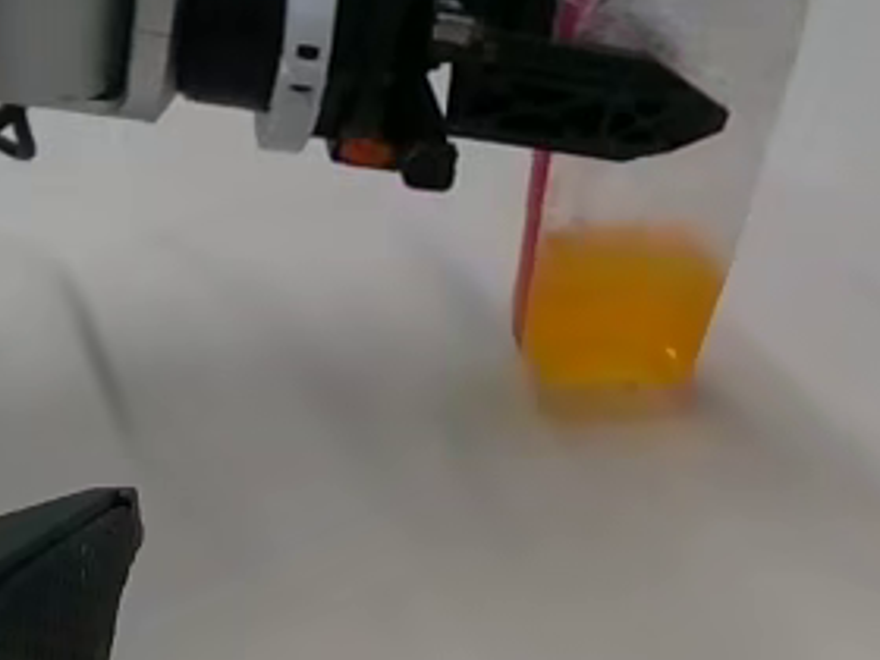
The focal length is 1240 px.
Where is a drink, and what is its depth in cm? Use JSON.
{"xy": [623, 297], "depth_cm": 38.3}
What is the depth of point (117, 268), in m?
0.446
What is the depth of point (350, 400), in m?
0.395
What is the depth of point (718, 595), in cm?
33.8
